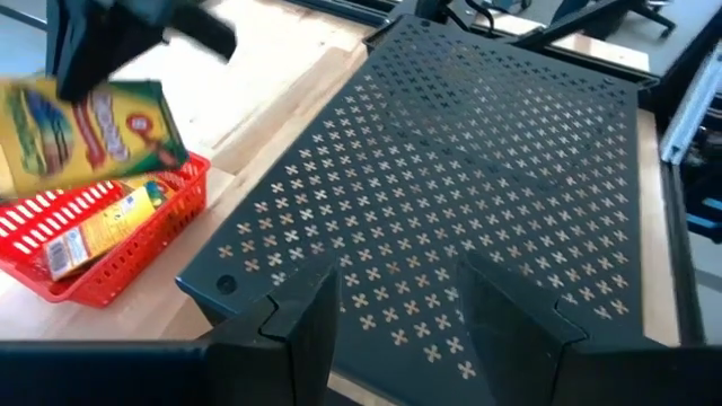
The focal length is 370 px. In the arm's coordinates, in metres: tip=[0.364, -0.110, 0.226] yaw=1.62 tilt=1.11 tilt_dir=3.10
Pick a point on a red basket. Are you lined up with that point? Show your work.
Red basket: pixel (170, 211)
Where the gripper would land if lowered straight down: (356, 355)
Gap right in the picture ~ -0.150 m
Gap up in the picture ~ 0.153 m
Picture right, in the arm's axes = (cos(yaw), sin(yaw)) = (cos(1.62), sin(1.62)) = (-0.049, 0.999)
Picture up, in the arm's axes = (-sin(yaw), cos(yaw)) = (-0.999, -0.049)
Move = gap right * picture right + gap up * picture up = -0.150 * (-0.049, 0.999) + 0.153 * (-0.999, -0.049) = (-0.145, -0.157) m
New position = tip + move = (0.364, -0.110) + (-0.145, -0.157) = (0.219, -0.267) m
Length of the move = sqrt((-0.145)**2 + (-0.157)**2) = 0.214 m
Lined up (within 0.02 m)? 0.214 >= 0.02, so no
